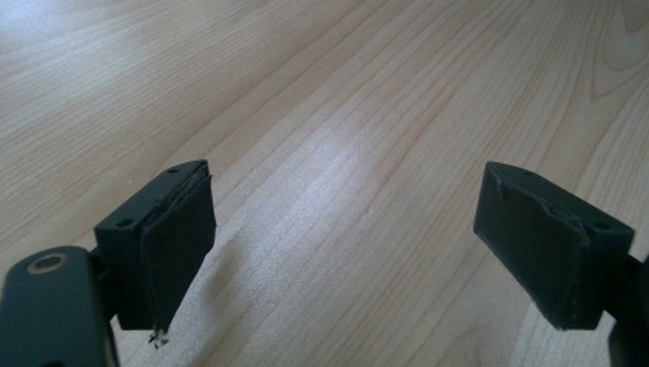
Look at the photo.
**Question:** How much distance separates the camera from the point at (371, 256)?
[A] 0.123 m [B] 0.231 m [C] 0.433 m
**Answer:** [A] 0.123 m

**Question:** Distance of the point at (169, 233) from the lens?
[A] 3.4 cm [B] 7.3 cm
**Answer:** [B] 7.3 cm

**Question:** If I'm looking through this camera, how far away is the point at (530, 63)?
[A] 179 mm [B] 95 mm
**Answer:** [A] 179 mm

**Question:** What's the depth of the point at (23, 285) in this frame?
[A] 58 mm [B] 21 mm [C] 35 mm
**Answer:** [A] 58 mm

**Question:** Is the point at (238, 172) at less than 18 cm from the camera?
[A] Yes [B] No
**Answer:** [A] Yes

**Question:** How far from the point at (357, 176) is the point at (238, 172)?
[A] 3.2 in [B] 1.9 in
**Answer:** [B] 1.9 in

